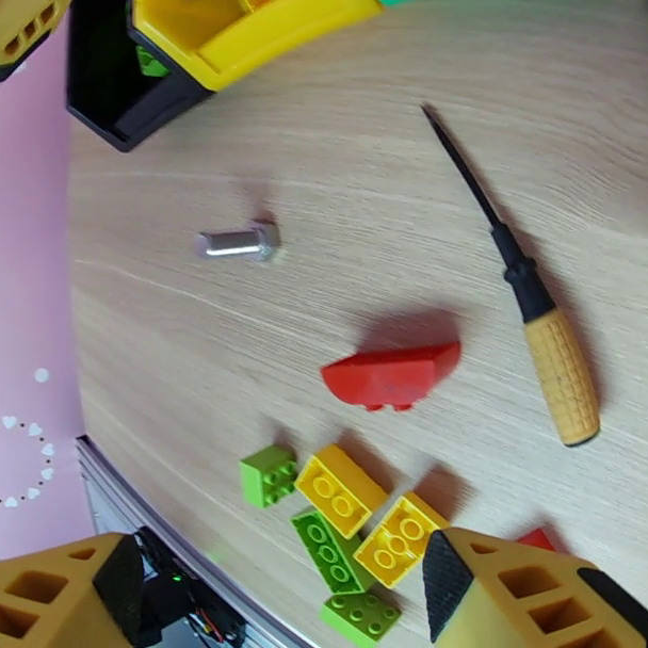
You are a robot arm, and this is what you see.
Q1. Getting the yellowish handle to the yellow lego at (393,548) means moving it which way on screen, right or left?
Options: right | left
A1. left

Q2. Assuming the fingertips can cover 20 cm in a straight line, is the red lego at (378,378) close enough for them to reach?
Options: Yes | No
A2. Yes

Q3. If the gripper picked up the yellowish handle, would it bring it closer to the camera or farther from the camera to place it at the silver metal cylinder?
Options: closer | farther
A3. farther

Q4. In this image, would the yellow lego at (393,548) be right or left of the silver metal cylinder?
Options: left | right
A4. right

